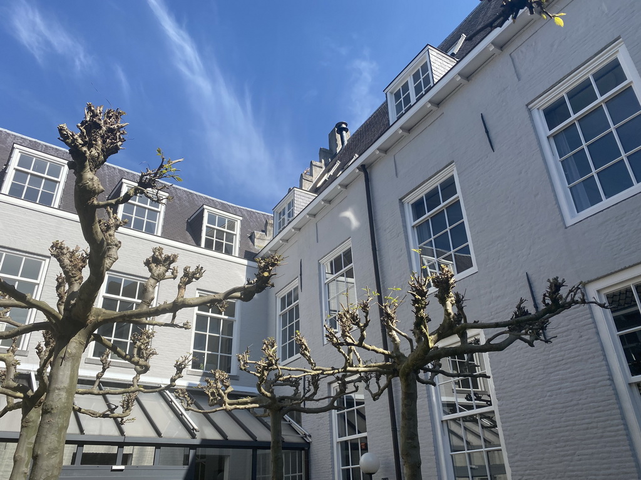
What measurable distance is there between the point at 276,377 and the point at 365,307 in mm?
2155

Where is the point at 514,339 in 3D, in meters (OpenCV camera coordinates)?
(1.85, 0.94, 4.76)

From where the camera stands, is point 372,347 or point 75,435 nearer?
point 372,347

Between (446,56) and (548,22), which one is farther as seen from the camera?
(446,56)

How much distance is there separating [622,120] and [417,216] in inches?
158

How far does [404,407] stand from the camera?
15.8 ft

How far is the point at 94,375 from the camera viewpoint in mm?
10898

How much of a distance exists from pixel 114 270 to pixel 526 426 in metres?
10.0

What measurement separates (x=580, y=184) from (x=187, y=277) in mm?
5624

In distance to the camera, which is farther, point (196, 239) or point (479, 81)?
point (196, 239)

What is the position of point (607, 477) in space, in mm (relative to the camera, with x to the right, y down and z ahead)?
(3203, 2658, 5598)

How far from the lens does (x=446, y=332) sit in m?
4.71

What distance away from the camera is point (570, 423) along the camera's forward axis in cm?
608

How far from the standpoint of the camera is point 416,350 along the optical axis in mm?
4770

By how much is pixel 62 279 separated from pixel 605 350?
7.06 meters

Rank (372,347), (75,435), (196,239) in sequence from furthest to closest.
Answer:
(196,239) → (75,435) → (372,347)

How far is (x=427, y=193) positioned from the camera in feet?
31.4

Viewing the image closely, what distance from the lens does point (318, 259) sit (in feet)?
40.5

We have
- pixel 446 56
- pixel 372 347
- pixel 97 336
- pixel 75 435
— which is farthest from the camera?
pixel 446 56

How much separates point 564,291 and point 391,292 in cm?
348

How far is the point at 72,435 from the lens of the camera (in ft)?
28.1

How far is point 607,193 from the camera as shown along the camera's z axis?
649 centimetres

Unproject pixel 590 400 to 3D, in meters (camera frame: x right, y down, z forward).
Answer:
(3.20, 1.91, 5.94)
